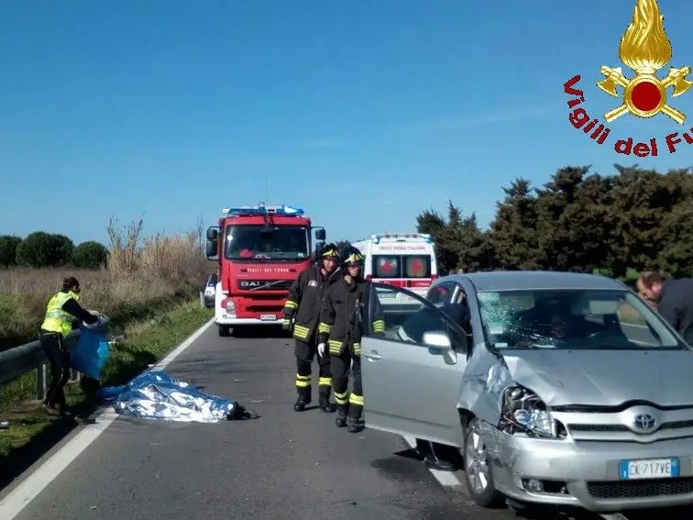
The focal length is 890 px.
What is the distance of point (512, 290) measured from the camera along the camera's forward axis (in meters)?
7.13

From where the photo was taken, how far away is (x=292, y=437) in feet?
28.9

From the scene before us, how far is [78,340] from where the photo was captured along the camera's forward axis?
1077cm

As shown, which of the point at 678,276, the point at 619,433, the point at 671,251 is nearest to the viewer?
the point at 619,433

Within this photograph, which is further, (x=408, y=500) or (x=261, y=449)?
(x=261, y=449)

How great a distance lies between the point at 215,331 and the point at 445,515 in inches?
652

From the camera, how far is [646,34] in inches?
563

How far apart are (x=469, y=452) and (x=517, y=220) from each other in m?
37.3

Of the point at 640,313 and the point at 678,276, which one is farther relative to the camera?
the point at 678,276

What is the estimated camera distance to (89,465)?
749 cm

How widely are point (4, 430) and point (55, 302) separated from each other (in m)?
1.52

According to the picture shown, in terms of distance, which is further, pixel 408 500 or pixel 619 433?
pixel 408 500

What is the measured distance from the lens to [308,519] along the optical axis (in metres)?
5.91

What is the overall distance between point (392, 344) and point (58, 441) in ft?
11.5

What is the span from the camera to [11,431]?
866 cm

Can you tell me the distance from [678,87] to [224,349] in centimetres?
949

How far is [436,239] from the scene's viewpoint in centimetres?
5409

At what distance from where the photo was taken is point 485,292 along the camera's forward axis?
23.6 feet

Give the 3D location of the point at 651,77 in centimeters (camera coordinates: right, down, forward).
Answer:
(496, -297, 1496)

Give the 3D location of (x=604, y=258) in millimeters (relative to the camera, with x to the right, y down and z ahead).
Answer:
(11226, -64, 39546)

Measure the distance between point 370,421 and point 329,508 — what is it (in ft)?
5.06

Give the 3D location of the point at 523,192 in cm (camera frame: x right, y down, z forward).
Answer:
(842, -321, 4308)

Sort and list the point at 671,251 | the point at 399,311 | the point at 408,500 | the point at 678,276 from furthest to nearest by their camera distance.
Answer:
the point at 671,251, the point at 678,276, the point at 399,311, the point at 408,500
